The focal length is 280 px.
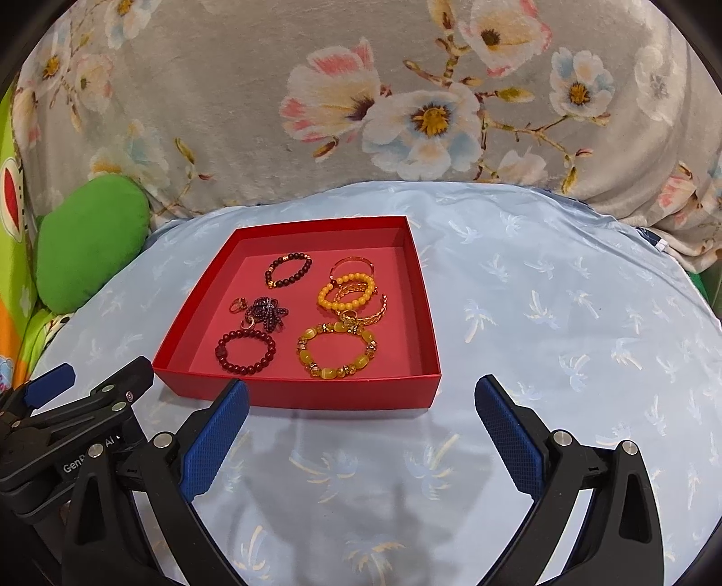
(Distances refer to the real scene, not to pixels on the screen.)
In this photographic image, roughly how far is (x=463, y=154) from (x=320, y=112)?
274 mm

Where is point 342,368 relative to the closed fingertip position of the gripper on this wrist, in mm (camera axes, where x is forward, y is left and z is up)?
(106, 18, -19)

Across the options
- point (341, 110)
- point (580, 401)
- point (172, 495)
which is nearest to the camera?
point (172, 495)

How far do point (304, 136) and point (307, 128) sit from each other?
1.7 centimetres

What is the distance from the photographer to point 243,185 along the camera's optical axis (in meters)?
0.51

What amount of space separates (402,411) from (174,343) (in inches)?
8.68

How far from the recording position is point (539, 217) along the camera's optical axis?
1.243 ft

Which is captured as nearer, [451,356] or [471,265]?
[451,356]

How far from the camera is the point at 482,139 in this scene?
424 mm

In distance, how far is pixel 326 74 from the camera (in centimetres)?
33.4

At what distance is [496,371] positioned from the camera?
228 mm

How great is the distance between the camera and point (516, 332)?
258 millimetres

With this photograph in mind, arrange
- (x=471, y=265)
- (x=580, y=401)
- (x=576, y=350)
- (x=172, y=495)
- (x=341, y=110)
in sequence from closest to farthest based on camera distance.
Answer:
(x=172, y=495) < (x=580, y=401) < (x=576, y=350) < (x=471, y=265) < (x=341, y=110)

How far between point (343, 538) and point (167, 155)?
2.188ft

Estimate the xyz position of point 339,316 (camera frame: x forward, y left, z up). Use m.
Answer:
(0.285, 0.024, -0.013)

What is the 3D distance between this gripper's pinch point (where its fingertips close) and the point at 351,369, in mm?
110

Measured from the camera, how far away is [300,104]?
1.242ft

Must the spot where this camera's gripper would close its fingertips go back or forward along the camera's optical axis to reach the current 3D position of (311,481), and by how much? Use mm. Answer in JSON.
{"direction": "forward", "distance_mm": 43}

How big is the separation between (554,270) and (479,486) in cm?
30.9

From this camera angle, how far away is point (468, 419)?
19.8 cm

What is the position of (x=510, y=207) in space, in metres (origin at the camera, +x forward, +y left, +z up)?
(0.398, -0.244, 0.158)

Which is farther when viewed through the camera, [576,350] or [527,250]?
[527,250]

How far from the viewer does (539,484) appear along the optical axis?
0.05 metres

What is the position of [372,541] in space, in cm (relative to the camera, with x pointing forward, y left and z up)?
(13.8, -0.7, -16.0)

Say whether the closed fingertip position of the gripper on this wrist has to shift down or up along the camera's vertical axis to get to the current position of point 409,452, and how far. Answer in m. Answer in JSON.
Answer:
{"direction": "down", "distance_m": 0.074}

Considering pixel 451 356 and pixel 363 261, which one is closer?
pixel 451 356

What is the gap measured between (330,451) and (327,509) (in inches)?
1.82
